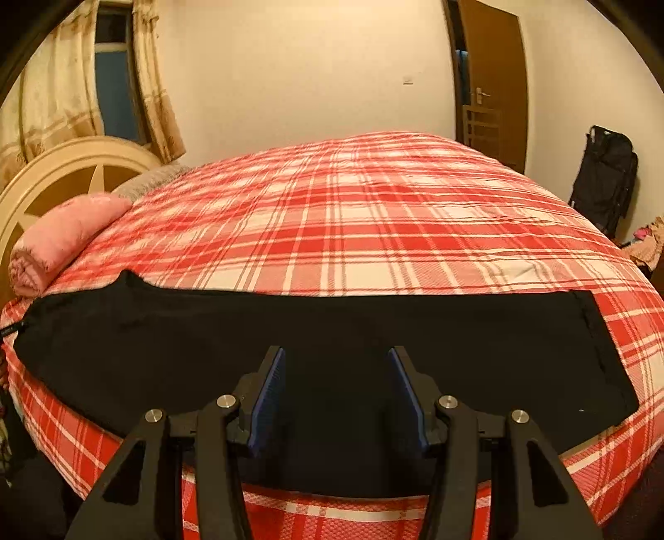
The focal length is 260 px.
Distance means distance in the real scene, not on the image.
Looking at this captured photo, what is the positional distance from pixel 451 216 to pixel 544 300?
198 millimetres

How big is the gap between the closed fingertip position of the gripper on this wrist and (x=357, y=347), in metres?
0.06

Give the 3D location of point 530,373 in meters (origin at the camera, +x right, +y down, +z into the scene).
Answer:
(0.142, 0.063, 0.137)

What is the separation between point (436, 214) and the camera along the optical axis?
0.35m

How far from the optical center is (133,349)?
194mm

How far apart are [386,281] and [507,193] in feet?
1.27

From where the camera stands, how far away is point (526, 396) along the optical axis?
0.411 ft

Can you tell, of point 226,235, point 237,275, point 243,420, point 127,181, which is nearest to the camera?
point 243,420

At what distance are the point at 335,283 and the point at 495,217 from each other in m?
0.28

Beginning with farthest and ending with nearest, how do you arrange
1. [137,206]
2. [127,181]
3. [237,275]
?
[127,181] → [137,206] → [237,275]

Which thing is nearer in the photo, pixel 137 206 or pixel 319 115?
pixel 137 206

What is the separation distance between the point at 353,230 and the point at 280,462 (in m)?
0.28

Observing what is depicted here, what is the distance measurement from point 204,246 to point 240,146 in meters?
2.07

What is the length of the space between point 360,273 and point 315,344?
3.77 inches

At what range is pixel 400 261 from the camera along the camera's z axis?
26.2 centimetres

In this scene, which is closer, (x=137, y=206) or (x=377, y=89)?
(x=137, y=206)

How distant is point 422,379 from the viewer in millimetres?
91

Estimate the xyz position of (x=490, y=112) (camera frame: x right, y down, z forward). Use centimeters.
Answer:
(131.4, -145.5, 147.2)

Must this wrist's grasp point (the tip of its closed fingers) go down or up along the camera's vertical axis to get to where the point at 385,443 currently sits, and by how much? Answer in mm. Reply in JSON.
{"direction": "down", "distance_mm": 56}

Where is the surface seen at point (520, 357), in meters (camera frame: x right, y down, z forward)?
(0.139, 0.053, 0.148)

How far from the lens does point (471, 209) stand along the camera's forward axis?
353 millimetres

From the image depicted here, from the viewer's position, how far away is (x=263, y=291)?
0.815 ft

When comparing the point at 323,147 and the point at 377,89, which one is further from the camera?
the point at 377,89

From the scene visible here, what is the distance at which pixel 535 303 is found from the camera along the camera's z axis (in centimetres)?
18.1

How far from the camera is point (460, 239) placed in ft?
0.93

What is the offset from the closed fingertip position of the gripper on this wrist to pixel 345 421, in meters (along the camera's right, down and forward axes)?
(0.006, 0.047, 0.011)

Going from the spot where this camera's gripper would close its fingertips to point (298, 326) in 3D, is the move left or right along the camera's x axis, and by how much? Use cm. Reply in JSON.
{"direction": "left", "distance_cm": 3.0}
